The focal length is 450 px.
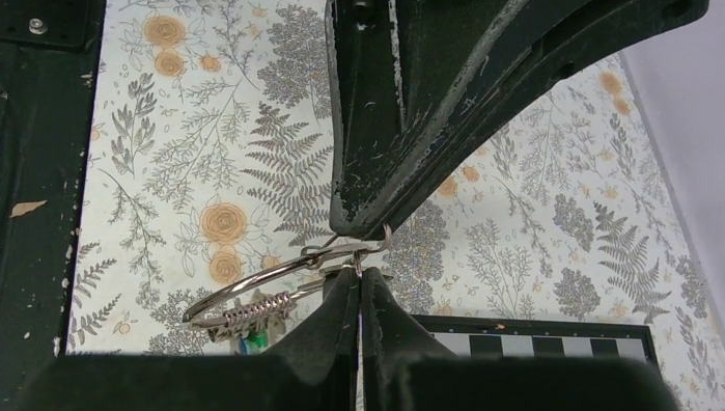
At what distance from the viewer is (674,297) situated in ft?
1.789

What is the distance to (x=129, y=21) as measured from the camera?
451 millimetres

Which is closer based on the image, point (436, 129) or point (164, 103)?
point (436, 129)

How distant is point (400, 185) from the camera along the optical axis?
0.126 metres

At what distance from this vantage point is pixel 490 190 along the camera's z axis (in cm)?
51.5

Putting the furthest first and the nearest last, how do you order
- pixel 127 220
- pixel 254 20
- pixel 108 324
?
1. pixel 254 20
2. pixel 127 220
3. pixel 108 324

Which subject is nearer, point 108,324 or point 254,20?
point 108,324

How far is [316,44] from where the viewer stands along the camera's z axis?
1.695 ft

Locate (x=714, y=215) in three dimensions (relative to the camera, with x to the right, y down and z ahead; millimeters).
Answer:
(474, 13, 597)

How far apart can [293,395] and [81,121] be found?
44.4cm

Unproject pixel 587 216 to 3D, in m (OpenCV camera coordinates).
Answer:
(0.277, 0.014, 0.549)

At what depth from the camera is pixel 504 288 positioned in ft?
1.544

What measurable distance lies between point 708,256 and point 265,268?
0.588 m

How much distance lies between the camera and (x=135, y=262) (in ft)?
1.202

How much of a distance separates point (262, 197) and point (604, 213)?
0.421 metres

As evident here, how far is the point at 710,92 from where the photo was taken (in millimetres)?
608

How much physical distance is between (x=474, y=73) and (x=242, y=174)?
13.37 inches

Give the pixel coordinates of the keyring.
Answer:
[249, 292]
